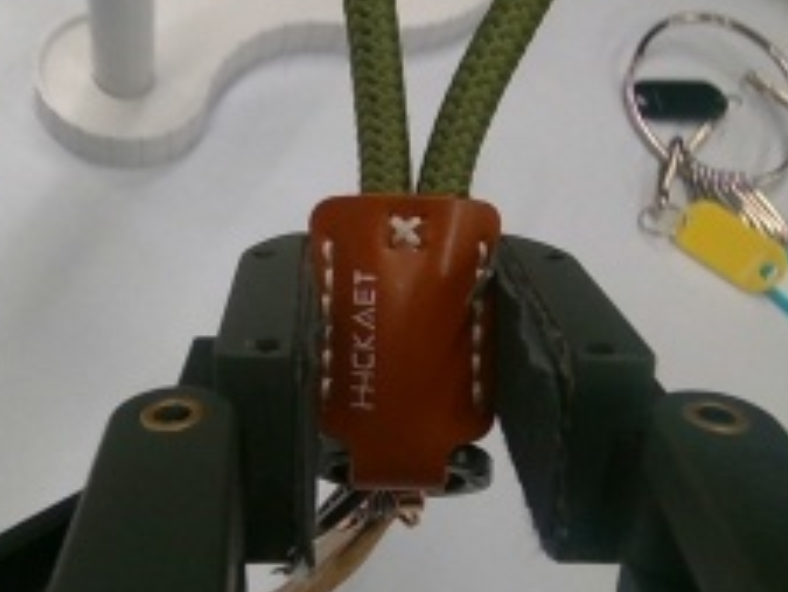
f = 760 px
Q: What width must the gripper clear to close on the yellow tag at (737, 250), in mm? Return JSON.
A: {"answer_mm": 21}
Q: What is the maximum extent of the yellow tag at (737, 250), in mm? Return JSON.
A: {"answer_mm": 47}
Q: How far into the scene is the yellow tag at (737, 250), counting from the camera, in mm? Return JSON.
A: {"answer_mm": 300}
